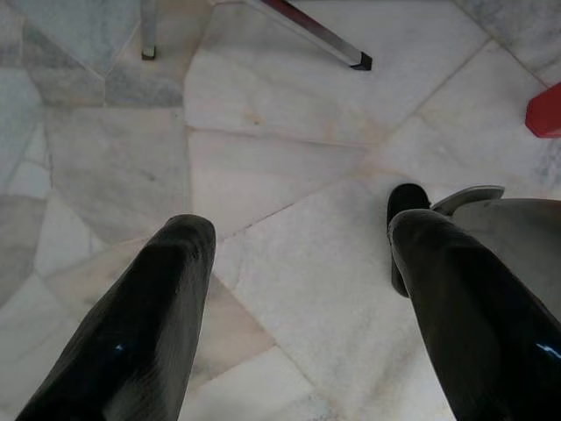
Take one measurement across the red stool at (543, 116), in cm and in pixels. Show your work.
Physical size ≈ 7.0 cm
Endpoints: (543, 92), (543, 137)
Size in pixels = 137 - 92 = 45 px
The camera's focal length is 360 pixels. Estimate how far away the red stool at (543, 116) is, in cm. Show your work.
Depth = focal length * physical size / size in pixels = 360 * 7.0 / 45 = 56.0 cm
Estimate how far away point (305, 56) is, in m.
0.624
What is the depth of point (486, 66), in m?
0.590
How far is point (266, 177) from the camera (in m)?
0.646
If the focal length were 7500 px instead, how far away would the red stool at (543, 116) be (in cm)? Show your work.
Depth = focal length * physical size / size in pixels = 7500 * 7.0 / 45 = 1166.7 cm
